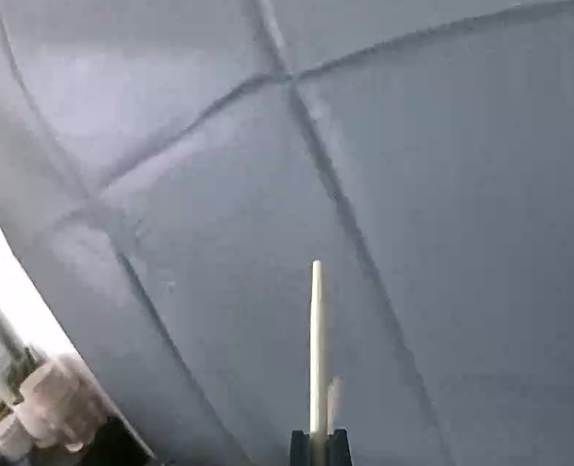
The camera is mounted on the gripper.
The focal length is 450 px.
Input: In this picture, how far from the camera is the point at (219, 220)?
A. 11 in
B. 20 in
Output: A
Input: How much deeper does the point at (57, 25) sit in the image than the point at (484, 264), in inches? No need to be exact.
Output: 2 in
Input: Along the viewing direction, how far away is the point at (16, 94)?
A. 12 in
B. 23 in
Output: A
